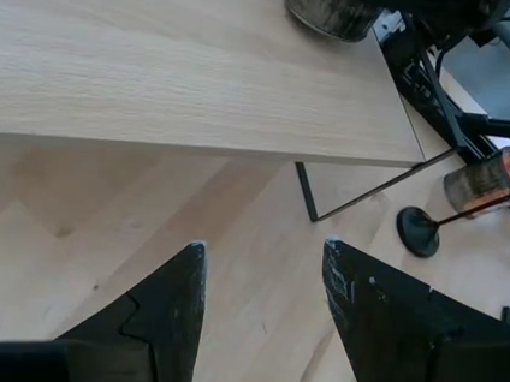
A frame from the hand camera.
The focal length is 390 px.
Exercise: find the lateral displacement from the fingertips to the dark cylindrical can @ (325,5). 0.063 m to the right
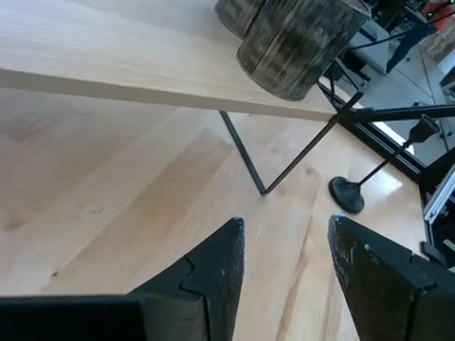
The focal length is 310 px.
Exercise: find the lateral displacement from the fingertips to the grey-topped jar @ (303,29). 0.024 m to the right
